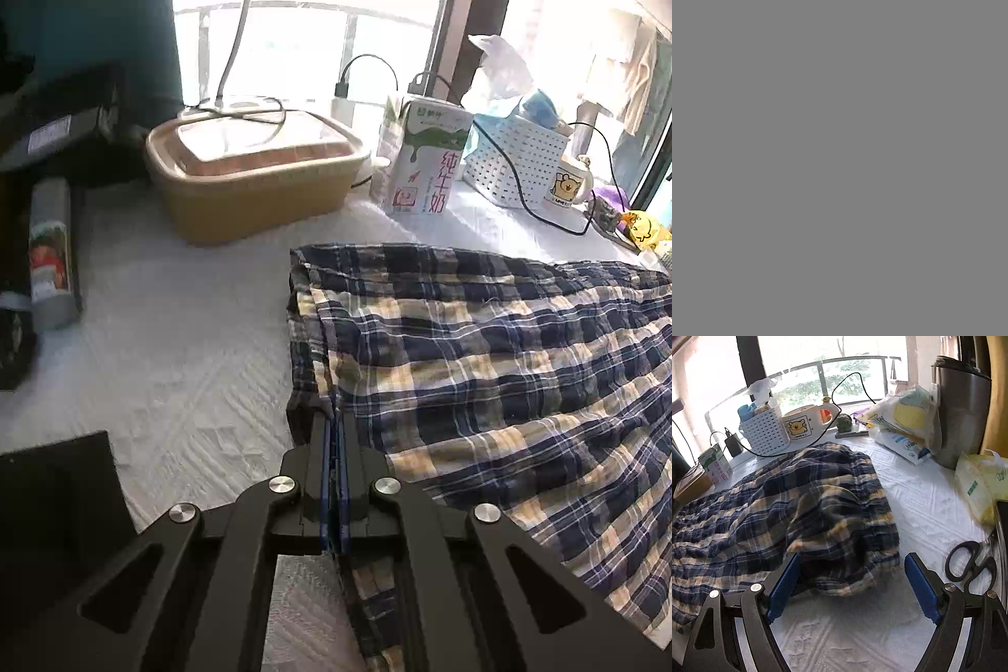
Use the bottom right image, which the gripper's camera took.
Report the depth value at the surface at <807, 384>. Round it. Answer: I'd estimate 1.41 meters.
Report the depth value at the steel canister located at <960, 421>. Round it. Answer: I'd estimate 0.13 meters.
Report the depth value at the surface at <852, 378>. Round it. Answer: I'd estimate 1.46 meters.
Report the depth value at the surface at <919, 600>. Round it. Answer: I'd estimate 0.07 meters.
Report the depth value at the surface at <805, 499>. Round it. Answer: I'd estimate 0.14 meters.
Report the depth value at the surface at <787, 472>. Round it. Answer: I'd estimate 0.17 meters.
